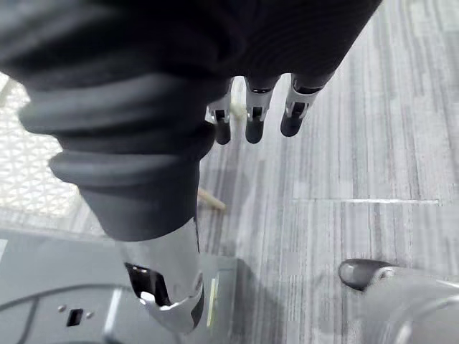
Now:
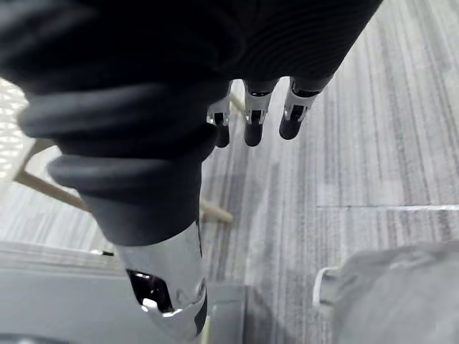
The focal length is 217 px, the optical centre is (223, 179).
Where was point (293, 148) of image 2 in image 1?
[277, 150]
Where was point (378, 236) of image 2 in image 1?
[334, 221]
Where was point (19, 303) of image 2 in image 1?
hidden
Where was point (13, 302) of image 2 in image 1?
hidden
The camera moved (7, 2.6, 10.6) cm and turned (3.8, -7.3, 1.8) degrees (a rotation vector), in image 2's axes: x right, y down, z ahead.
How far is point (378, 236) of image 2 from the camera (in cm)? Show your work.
In image 1: (334, 221)
Lens distortion: small
Corrected for the turn = (334, 221) rotated by (-3.8, 7.3, -1.8) degrees = (375, 236)
Disparity in x = 375 - 378 = -3 px, too small to triangulate
Depth by eye: about 37.9 cm
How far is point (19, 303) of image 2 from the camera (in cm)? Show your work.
In image 1: hidden, so can't triangulate
Depth by eye: about 17.4 cm
